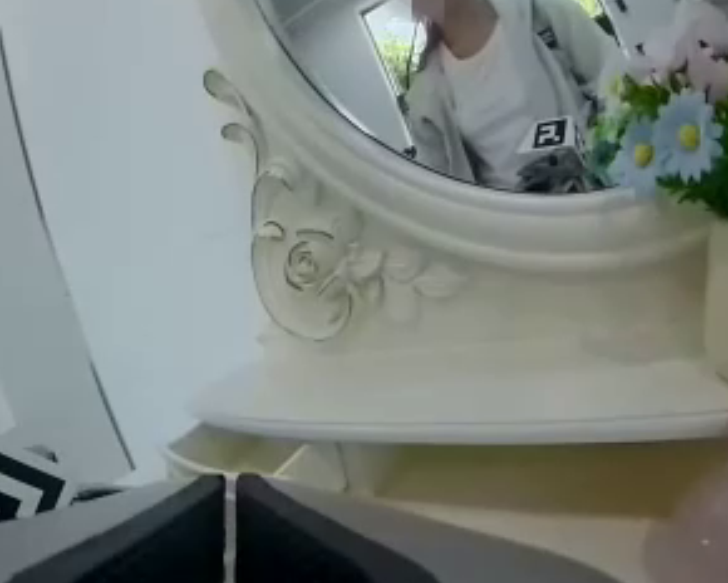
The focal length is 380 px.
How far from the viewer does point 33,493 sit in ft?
0.389

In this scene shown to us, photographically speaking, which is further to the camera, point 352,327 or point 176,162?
point 176,162

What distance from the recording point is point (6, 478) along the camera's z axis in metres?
0.110

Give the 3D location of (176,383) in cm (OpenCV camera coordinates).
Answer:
(-33.0, 16.9, 61.2)

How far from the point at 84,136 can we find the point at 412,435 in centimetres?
72.9

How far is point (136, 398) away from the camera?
722 millimetres

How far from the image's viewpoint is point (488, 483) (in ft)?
0.932

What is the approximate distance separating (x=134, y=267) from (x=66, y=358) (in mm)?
435

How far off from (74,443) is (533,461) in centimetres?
99.0

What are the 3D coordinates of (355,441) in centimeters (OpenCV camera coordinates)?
(-0.3, 9.6, 24.1)

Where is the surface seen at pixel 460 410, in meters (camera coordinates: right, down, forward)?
(0.062, 0.072, 0.238)

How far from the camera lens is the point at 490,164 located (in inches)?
11.40

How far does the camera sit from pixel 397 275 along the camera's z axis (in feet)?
1.103

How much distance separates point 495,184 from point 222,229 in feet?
1.033

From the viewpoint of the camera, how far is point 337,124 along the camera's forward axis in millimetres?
309

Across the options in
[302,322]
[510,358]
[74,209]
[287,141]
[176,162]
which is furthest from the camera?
[74,209]

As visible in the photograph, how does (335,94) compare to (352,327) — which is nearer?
(335,94)

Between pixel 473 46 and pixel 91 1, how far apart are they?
60.9 centimetres

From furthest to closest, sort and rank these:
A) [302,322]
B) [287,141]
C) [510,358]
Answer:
[302,322]
[287,141]
[510,358]

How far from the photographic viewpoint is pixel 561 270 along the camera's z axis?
0.272 m

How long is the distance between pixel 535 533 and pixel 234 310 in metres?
0.402

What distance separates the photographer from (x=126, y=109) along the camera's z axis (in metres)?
0.463

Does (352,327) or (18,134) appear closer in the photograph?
(352,327)
